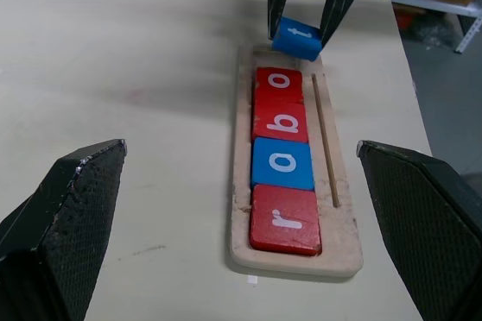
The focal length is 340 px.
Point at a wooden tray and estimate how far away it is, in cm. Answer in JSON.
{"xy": [341, 259], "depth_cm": 15.8}
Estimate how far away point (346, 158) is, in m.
0.202
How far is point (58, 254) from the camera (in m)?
0.062
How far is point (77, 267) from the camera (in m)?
0.068
